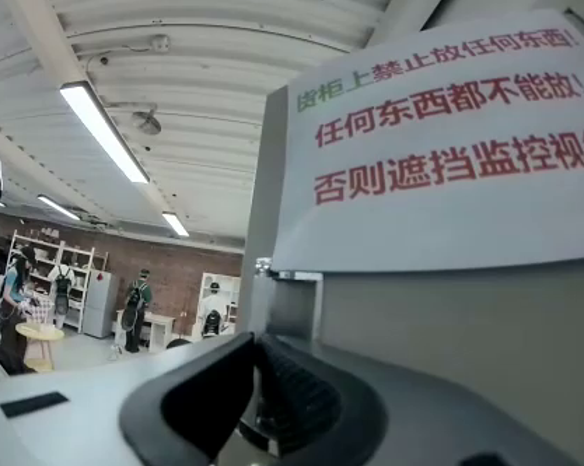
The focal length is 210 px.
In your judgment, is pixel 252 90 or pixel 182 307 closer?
pixel 252 90

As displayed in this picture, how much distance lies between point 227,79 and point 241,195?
1.742 m

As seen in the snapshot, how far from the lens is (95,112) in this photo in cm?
86.5

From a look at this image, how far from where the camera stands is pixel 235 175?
2.313 m

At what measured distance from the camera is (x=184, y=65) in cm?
100.7

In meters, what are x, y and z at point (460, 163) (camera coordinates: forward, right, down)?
(0.093, 0.086, -0.035)

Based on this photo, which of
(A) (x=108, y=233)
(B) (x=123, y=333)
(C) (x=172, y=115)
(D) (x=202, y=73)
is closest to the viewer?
(D) (x=202, y=73)

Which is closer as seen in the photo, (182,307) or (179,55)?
(179,55)

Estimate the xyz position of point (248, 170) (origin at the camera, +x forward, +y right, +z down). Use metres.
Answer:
(2.203, -0.461, -0.684)

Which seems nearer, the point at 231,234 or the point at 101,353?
the point at 101,353

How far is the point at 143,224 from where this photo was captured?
408.0 cm

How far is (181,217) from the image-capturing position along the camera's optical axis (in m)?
3.763

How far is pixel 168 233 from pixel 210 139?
10.950 ft

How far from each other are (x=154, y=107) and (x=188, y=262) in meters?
3.982

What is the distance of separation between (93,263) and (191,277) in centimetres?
235.9

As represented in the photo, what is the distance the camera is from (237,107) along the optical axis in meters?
1.382

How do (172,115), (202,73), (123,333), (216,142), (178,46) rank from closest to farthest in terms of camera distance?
(178,46) < (202,73) < (172,115) < (216,142) < (123,333)

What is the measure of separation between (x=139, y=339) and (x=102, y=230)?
2632 mm

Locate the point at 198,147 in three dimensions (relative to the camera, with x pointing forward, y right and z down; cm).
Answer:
(182.2, -88.2, -82.5)

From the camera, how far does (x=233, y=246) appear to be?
182.88 inches

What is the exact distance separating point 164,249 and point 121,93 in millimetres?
3875

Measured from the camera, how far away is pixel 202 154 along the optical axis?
75.89 inches

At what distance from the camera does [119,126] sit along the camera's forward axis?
4.742 feet
